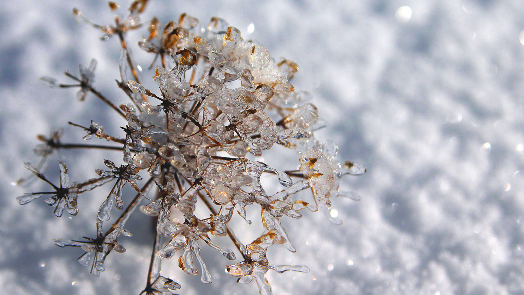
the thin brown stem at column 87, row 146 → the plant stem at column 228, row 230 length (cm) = 3.2
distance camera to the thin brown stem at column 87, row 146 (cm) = 8.7
